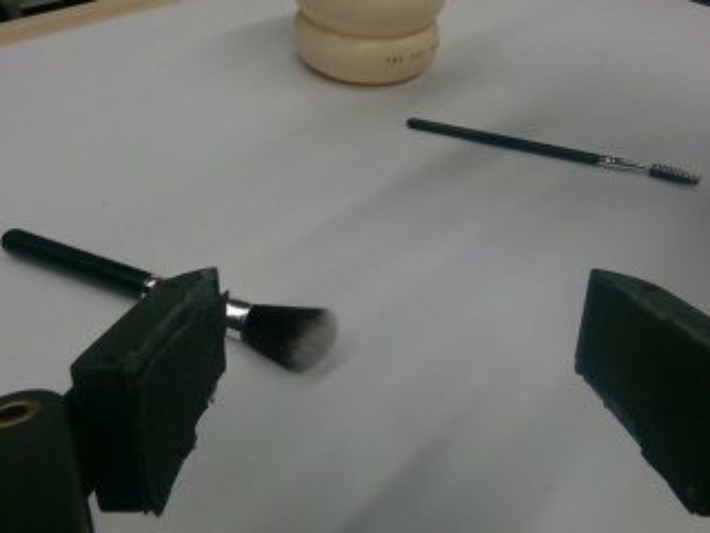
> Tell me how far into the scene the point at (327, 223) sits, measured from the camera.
around 235 millimeters
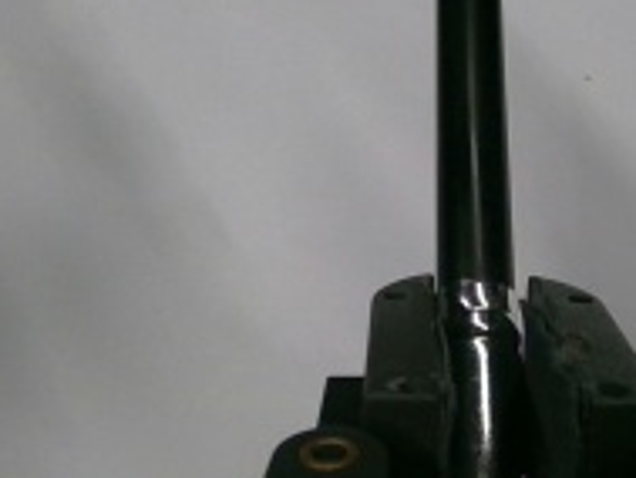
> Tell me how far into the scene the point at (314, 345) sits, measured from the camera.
around 179 millimeters
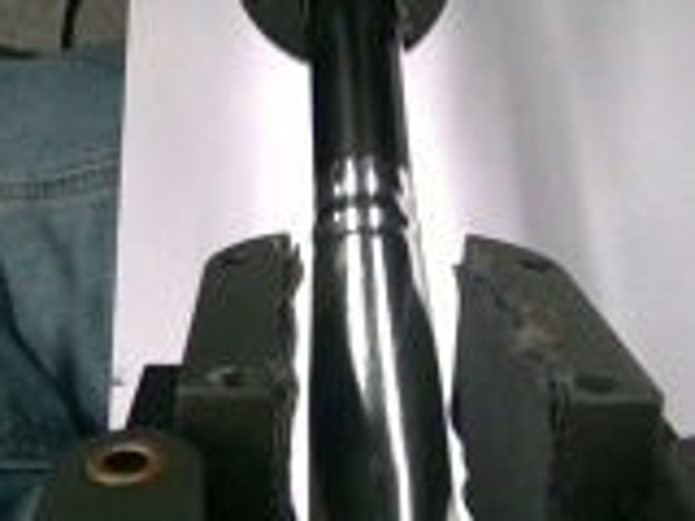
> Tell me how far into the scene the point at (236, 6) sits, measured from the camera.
around 239 millimeters
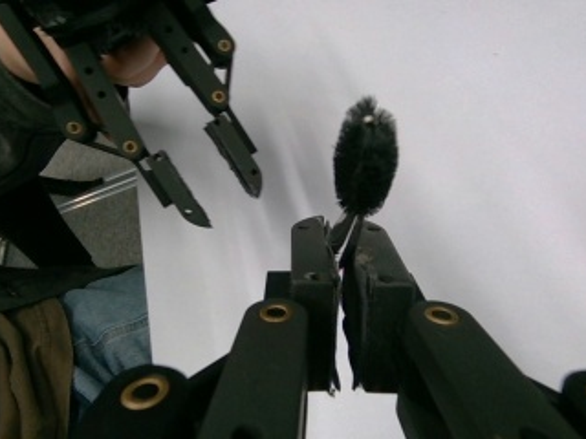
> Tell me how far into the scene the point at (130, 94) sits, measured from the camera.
around 388 millimeters
